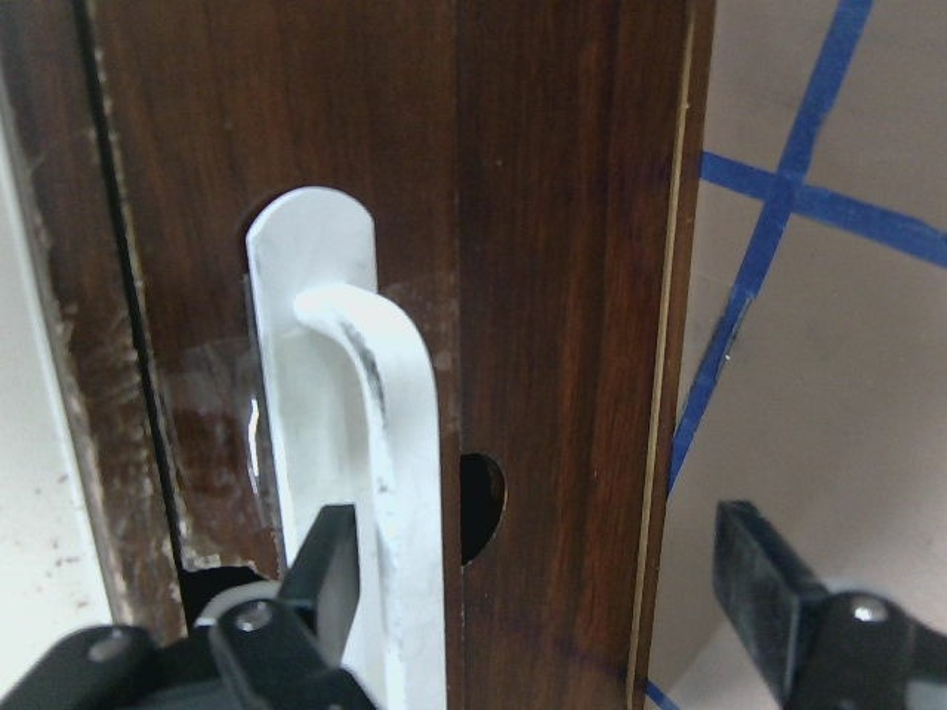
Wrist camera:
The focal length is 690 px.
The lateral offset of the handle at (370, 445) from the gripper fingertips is 3 cm to the left.
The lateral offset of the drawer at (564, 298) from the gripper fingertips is 1 cm to the right.
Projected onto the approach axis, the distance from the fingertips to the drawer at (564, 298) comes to 7 cm.
